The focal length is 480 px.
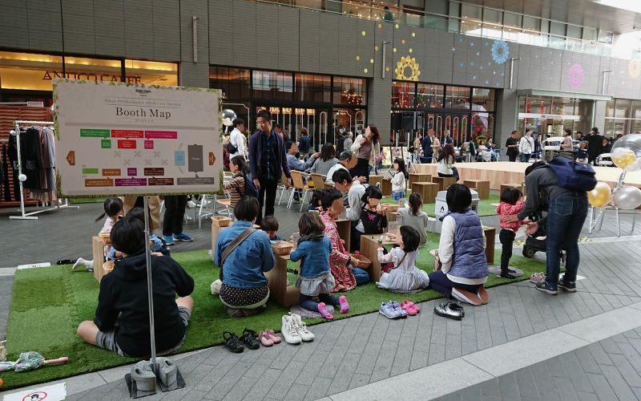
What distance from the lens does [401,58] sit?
2027cm

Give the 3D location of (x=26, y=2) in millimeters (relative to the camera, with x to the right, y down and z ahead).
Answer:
(-8111, -5478, 13164)

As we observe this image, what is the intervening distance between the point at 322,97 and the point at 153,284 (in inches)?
645

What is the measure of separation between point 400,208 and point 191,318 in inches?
120

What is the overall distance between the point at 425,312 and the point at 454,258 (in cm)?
66

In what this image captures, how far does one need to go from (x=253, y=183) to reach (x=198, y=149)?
3986 mm

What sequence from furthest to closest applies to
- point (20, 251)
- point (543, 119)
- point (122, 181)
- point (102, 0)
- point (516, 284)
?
1. point (543, 119)
2. point (102, 0)
3. point (20, 251)
4. point (516, 284)
5. point (122, 181)

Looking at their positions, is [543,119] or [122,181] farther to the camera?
[543,119]

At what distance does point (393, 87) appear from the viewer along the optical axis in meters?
20.6

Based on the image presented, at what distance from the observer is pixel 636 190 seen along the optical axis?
7883 millimetres

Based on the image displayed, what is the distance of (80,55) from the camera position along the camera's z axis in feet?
46.8

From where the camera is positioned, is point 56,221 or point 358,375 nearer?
point 358,375

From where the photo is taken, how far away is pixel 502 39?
23422 mm

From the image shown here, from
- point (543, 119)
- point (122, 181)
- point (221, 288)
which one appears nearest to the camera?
point (122, 181)

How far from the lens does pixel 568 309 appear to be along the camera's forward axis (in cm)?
492

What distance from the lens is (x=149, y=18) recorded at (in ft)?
48.6

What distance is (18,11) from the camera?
42.9 ft

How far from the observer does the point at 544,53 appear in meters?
24.8

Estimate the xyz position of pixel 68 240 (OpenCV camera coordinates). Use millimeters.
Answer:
(-4036, 635, 7633)

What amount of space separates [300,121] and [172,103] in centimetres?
1581

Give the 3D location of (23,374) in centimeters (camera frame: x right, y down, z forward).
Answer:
(-210, 123, 338)

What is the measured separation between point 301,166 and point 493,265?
5.85 meters

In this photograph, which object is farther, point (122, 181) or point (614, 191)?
point (614, 191)
